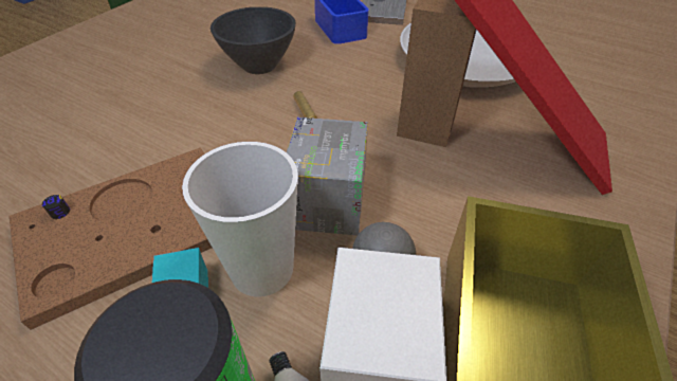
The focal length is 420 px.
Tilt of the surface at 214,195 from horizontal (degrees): 84 deg
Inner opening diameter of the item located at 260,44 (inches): 3.6 inches
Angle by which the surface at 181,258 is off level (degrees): 0 deg
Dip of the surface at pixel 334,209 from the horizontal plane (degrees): 90 deg
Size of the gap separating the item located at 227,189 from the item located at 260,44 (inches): 8.8 inches
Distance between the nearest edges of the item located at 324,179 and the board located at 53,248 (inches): 1.3 inches
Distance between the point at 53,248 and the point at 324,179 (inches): 8.4 inches
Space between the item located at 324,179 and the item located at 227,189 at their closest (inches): 0.4 inches
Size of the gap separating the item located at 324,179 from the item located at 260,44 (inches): 6.1 inches
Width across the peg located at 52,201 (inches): 0.6 inches
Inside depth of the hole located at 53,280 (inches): 0.2 inches
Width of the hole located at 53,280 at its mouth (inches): 1.1 inches
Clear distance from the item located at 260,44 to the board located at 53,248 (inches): 5.2 inches
